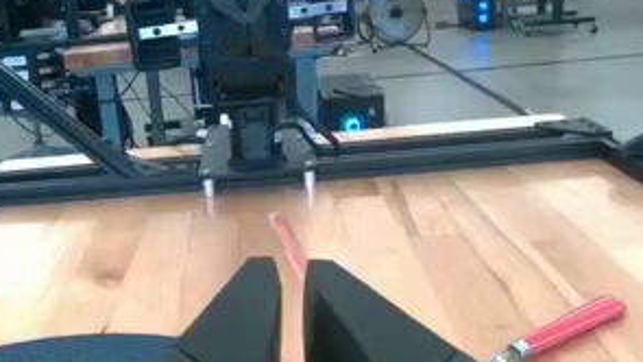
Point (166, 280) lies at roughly 561 mm from the camera.
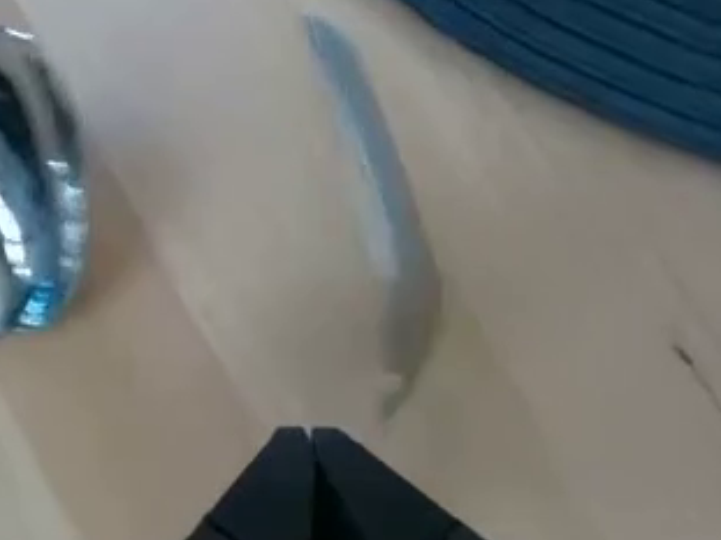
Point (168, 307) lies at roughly 149 mm from the camera.
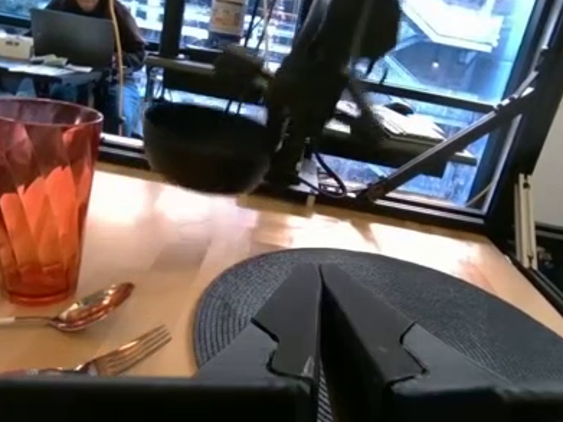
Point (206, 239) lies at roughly 570 mm from the camera.
